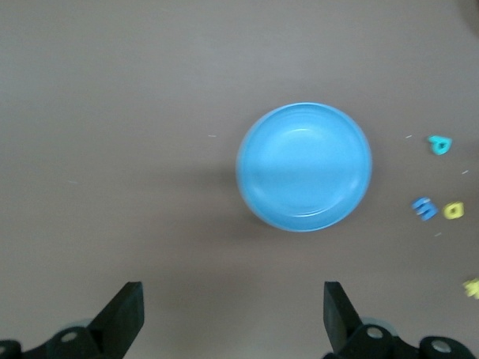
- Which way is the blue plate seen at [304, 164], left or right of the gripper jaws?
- right
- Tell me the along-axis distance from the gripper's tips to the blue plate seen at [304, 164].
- 13 inches
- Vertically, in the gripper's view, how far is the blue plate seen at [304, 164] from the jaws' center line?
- up: 2 inches
